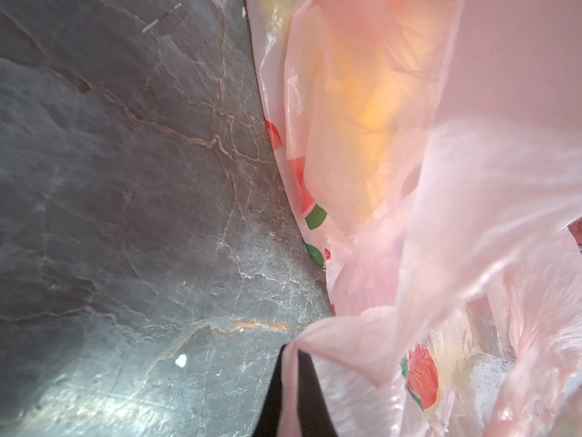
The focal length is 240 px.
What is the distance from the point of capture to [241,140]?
0.145 meters

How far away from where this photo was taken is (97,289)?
0.101 metres

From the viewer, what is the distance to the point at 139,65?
0.105 m

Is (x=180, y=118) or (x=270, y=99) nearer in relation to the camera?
(x=180, y=118)

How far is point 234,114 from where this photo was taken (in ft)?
0.461

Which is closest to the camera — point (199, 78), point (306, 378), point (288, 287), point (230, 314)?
point (306, 378)

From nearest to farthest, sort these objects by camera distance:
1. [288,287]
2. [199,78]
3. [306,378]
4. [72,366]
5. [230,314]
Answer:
[306,378], [72,366], [199,78], [230,314], [288,287]

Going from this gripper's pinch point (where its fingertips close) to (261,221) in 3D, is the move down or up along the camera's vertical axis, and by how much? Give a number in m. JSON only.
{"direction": "up", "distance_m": 0.048}

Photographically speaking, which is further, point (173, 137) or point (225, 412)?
point (225, 412)

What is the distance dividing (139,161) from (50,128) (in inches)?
1.12

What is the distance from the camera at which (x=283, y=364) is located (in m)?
0.082

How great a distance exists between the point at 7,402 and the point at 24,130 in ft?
0.283

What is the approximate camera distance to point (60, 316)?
93 mm

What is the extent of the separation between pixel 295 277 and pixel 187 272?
0.086 m

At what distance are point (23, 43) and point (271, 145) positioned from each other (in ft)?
0.363

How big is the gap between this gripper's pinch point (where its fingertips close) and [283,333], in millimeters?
95

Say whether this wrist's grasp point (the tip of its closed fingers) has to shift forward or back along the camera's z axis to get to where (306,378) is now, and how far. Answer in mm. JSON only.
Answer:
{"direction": "back", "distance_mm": 19}

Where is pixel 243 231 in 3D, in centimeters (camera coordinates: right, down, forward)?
(-2.9, 0.8, 15.1)

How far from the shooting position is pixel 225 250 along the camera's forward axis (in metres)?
0.143

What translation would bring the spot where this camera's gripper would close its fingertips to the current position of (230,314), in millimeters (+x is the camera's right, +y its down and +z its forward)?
(-36, 3, 54)

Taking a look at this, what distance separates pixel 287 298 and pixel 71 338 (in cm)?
12.2

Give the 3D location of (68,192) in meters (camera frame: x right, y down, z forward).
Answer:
(-0.082, -0.009, 0.092)

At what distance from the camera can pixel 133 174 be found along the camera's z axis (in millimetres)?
107

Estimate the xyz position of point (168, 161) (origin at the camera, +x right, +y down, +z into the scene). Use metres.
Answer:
(-0.058, -0.025, 0.117)

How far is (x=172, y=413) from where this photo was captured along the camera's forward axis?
0.127 m

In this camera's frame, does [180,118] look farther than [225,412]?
No
